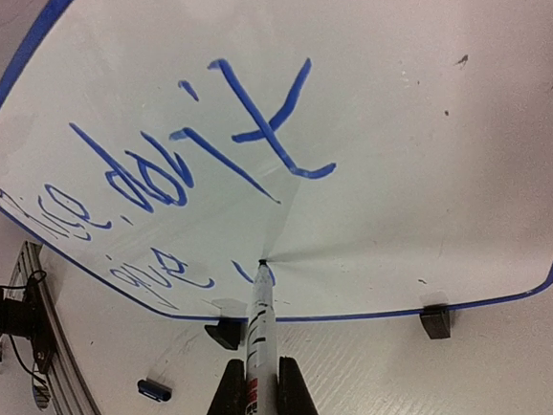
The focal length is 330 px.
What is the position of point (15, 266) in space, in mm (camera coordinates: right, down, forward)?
(-572, 132, 562)

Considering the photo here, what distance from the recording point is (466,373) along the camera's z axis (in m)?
0.161

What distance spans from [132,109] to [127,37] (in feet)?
0.080

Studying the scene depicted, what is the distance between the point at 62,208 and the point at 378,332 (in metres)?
0.204

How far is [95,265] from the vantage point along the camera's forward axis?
8.25 inches

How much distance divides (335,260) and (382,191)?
4.9 centimetres

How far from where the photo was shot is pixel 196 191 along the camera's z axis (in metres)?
0.117

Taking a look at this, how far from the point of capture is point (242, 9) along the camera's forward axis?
0.061m

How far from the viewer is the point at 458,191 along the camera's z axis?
0.093m

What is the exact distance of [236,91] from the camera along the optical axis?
79 mm

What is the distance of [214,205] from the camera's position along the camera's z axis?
0.399 feet

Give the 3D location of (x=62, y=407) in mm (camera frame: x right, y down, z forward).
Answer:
(-306, 293, 347)

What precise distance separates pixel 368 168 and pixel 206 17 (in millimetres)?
60

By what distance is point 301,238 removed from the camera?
0.426 ft

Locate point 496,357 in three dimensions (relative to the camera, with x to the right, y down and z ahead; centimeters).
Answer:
(13.2, 8.9, 15.4)

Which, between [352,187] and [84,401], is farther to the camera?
[84,401]

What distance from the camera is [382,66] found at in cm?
6.7

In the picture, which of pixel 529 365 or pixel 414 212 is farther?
pixel 529 365

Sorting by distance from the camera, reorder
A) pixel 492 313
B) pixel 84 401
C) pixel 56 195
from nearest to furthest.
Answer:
pixel 56 195 < pixel 492 313 < pixel 84 401

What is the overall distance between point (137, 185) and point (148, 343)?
25.3 centimetres

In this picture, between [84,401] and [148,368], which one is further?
[84,401]

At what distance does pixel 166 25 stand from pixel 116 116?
0.038 metres

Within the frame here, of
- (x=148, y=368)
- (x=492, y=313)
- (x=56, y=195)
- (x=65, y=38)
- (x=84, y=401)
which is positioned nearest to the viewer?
(x=65, y=38)
